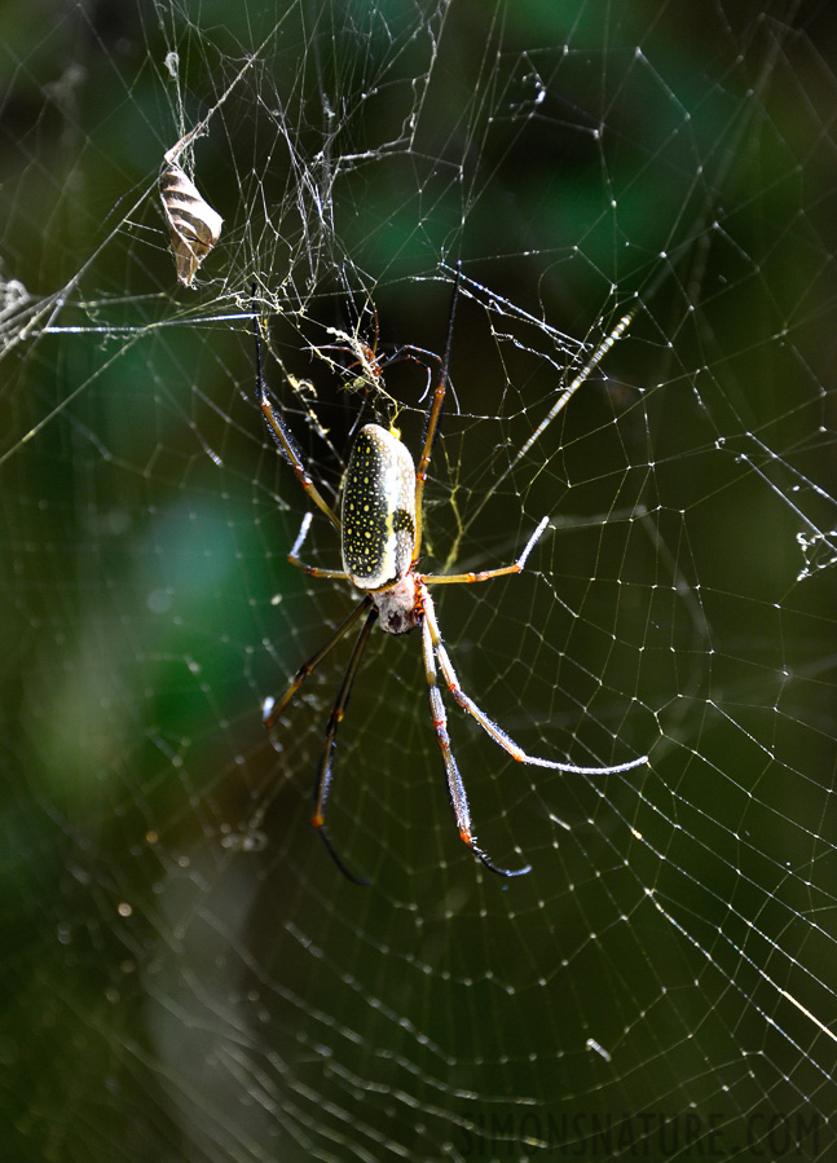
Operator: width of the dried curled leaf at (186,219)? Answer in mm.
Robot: 7 mm
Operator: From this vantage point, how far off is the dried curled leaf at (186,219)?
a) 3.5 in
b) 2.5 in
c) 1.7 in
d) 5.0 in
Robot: d
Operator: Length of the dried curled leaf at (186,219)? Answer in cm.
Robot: 1.9 cm
